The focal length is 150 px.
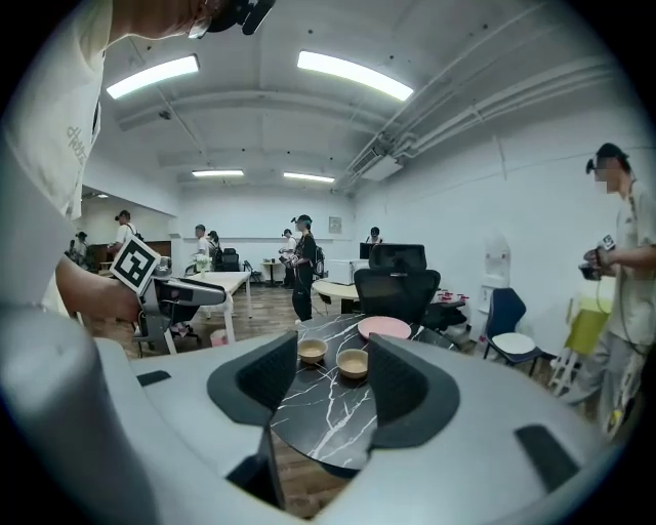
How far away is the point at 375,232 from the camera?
118.55 inches

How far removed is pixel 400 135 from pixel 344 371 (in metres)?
3.274

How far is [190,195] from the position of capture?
359.1cm

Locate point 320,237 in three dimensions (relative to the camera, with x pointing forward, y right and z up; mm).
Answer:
(4959, -288, 733)

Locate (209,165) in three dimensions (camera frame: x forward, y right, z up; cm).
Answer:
(294.2, -299.1, 236.4)

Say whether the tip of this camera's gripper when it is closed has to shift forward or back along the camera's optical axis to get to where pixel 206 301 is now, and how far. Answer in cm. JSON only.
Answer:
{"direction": "forward", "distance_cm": 10.7}

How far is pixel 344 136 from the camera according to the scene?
2680 mm

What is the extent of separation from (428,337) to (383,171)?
3411 mm

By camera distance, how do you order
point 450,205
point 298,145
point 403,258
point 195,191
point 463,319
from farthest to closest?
point 195,191 > point 298,145 > point 450,205 > point 463,319 > point 403,258

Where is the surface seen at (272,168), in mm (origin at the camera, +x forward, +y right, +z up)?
(3619, -1511, 2420)

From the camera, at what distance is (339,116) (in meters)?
2.042

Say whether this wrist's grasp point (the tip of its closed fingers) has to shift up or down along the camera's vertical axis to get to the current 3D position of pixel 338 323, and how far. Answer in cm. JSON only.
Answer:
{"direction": "down", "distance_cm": 29.2}

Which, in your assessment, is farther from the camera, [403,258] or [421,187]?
[421,187]

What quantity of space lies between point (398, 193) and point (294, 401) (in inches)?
146.23

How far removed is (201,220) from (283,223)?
2556 millimetres

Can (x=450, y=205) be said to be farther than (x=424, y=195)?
No

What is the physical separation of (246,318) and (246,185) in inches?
151.55

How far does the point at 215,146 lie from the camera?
8.461ft

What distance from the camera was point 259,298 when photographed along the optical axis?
3261 millimetres

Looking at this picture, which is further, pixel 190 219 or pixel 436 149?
pixel 190 219

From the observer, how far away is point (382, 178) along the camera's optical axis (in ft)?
11.069

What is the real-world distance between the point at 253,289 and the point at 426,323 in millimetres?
4060

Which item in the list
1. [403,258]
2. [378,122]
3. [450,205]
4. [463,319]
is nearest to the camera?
[403,258]

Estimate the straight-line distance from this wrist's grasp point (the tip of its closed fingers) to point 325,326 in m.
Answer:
0.718

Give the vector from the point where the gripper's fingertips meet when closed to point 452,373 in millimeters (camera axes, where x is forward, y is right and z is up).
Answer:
(-64, 55, 8)

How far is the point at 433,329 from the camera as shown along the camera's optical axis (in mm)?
1289

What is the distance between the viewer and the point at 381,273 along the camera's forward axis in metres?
0.863
